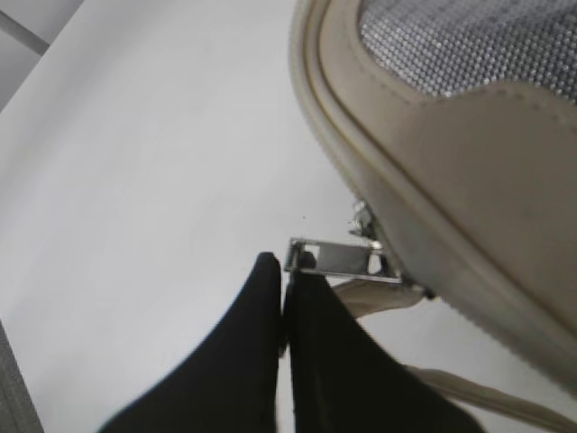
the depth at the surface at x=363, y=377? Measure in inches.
2.6
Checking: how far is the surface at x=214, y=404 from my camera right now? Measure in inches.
2.4
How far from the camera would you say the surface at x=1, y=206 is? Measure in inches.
14.9
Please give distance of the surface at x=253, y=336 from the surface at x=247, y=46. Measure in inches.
9.5
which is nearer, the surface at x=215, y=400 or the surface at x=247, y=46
surface at x=215, y=400
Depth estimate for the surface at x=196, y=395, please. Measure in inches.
2.5
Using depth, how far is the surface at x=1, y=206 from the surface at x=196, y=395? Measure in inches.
15.5
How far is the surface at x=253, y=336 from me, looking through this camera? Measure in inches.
3.2
